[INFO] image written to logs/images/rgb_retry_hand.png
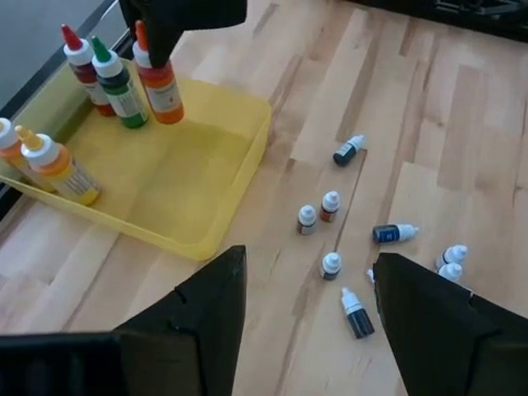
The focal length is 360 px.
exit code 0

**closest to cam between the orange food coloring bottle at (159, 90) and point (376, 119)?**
the orange food coloring bottle at (159, 90)

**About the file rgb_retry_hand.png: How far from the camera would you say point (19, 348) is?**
0.036 m

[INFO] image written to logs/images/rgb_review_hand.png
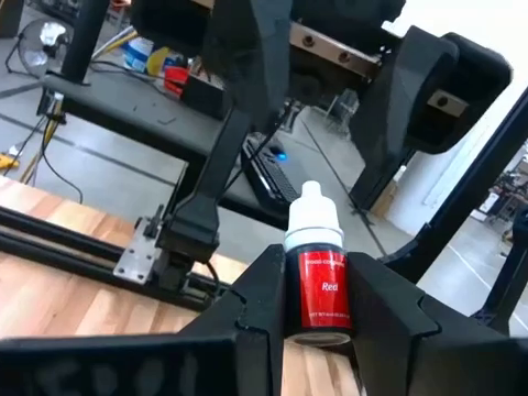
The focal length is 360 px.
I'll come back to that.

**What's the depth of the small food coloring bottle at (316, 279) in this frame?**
0.095 m

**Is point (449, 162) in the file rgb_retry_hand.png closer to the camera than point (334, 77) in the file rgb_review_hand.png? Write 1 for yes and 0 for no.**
0

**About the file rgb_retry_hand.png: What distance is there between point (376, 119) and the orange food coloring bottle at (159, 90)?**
0.268 m

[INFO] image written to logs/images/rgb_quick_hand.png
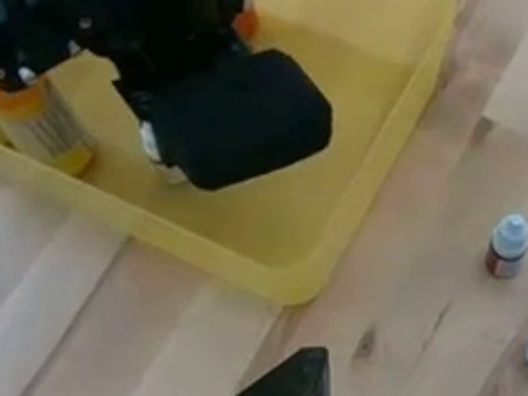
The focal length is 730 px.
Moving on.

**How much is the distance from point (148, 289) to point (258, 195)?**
0.077 m

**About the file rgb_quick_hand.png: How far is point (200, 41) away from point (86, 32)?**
0.048 m

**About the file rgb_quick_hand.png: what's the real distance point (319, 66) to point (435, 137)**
0.086 m

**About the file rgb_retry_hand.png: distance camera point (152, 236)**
0.344 m

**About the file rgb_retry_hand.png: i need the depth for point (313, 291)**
0.357 m

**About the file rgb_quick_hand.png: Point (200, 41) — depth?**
0.320 m

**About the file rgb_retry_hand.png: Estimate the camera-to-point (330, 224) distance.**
0.390 m

